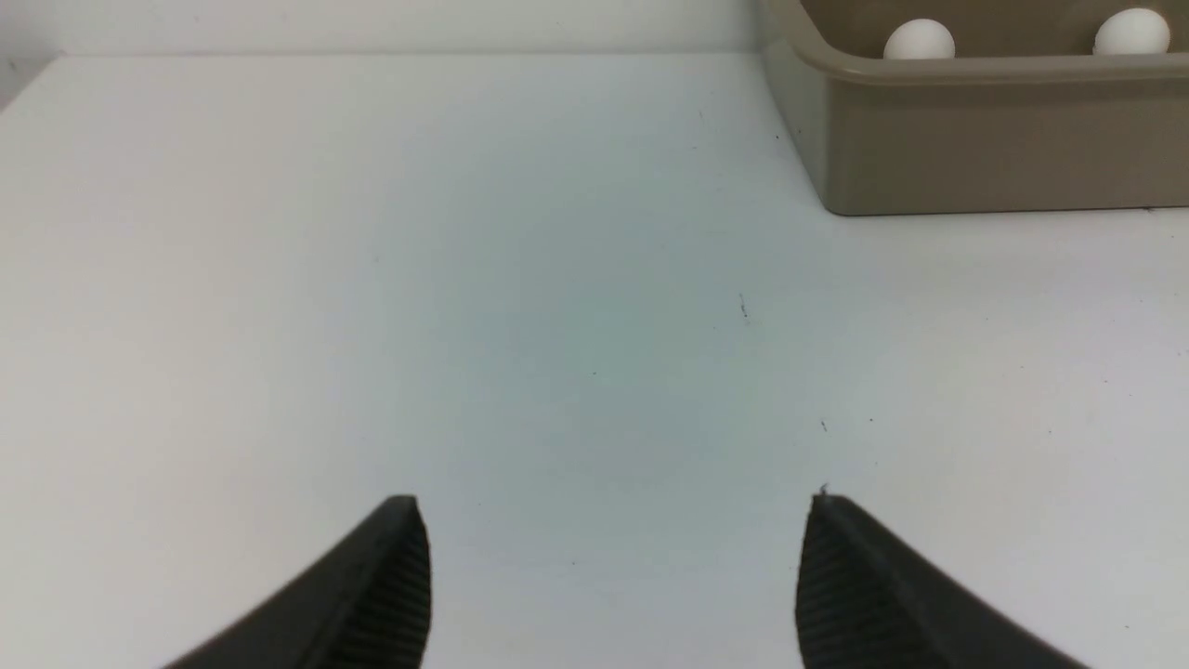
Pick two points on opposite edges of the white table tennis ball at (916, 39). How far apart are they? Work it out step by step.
True span ≈ 3.6 cm
Opposite edges: (889, 39), (952, 39)
Span in the image = 952 - 889 = 63 px
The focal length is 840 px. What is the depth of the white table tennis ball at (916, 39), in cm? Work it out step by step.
Distance from the camera = focal length * true span / span in the image = 840 * 3.6 / 63 = 48.0 cm
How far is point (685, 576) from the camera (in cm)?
27.1
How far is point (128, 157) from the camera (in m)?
0.456
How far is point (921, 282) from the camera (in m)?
0.384
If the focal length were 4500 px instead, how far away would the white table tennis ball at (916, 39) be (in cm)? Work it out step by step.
Distance from the camera = focal length * true span / span in the image = 4500 * 3.6 / 63 = 257.1 cm
